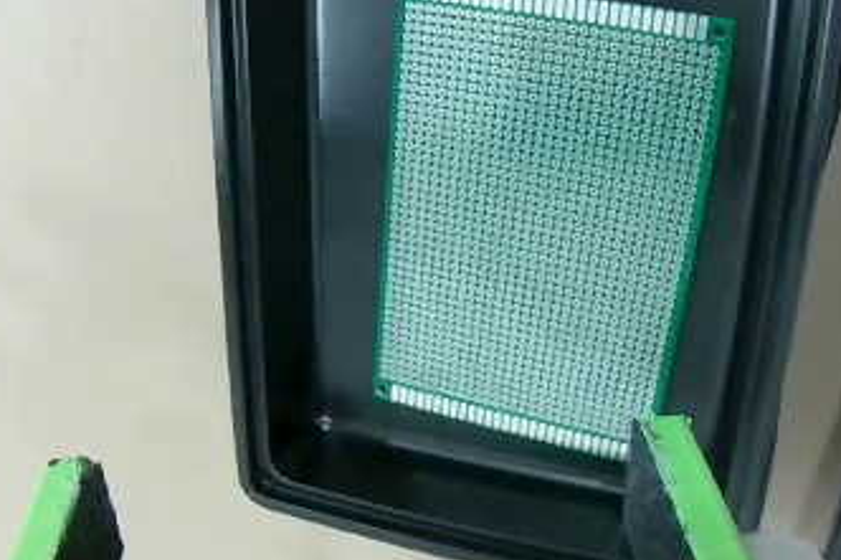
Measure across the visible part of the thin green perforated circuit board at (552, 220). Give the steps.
Actual size ≈ 7.8 cm
Edges: (389, 195), (695, 242)
Apparent size = √((695 − 389)² + (242 − 195)²) = 310 px
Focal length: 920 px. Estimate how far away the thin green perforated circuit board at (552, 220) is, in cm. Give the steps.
Depth = focal length × actual size / apparent size = 920 × 7.8 / 310 = 23.1 cm
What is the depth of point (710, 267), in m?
0.212
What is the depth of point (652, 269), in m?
0.218
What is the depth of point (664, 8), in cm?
19.6
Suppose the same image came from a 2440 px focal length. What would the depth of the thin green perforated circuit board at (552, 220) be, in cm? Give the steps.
Depth = focal length × actual size / apparent size = 2440 × 7.8 / 310 = 61.4 cm
